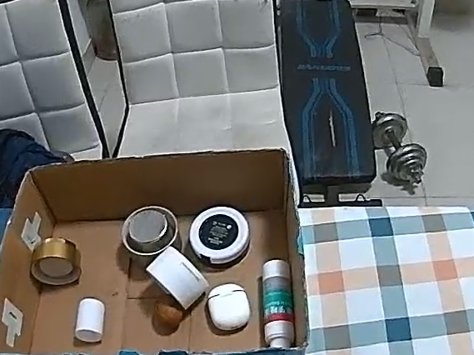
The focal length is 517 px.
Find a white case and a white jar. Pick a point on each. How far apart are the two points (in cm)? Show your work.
White case: pixel (229, 306), depth ≈ 48.1 cm
White jar: pixel (178, 277), depth ≈ 46.9 cm
Offset in the image plane ≈ 5.5 cm
Depth offset = 48.1 - 46.9 = 1.2 cm
Total distance = √(offset in the image plane² + depth offset²) = √(5.5² + 1.2²) = 5.6 cm
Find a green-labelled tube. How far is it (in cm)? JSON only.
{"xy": [277, 304], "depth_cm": 48.1}
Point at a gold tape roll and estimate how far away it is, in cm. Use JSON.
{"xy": [56, 260], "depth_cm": 48.6}
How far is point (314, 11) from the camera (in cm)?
169.7
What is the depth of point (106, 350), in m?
0.466
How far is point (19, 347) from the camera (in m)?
0.432
